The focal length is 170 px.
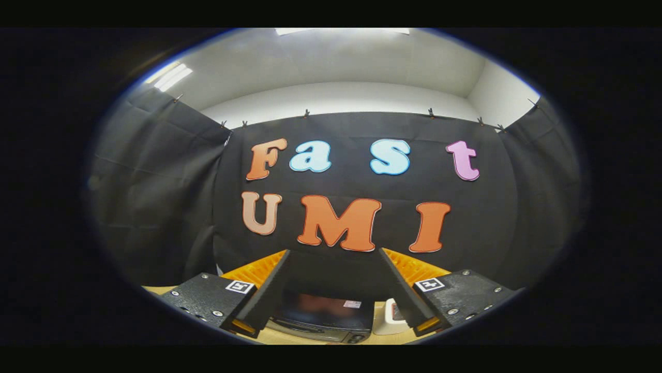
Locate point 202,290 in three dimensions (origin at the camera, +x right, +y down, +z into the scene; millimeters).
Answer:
(-58, 56, 62)

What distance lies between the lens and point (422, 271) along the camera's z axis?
0.074 m

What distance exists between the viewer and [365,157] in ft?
1.915

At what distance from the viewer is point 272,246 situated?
0.715m

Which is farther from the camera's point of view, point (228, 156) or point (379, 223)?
point (228, 156)

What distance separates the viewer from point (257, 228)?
0.763 m

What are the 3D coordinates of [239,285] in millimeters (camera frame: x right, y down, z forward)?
(-37, 54, 74)

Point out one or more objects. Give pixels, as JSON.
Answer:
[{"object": "wooden table", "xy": [305, 338]}, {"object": "toaster oven", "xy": [323, 317]}]

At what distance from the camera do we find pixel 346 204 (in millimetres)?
590

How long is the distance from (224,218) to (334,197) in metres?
0.669

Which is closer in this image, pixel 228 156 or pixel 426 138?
pixel 426 138

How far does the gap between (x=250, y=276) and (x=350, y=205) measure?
53.3 centimetres

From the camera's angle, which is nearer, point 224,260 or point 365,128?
point 365,128

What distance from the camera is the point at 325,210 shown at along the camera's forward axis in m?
0.624

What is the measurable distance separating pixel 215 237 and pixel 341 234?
79.1cm

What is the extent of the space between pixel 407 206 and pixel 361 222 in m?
0.196

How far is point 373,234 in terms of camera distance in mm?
528

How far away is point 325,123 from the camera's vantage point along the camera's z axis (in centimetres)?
69.4
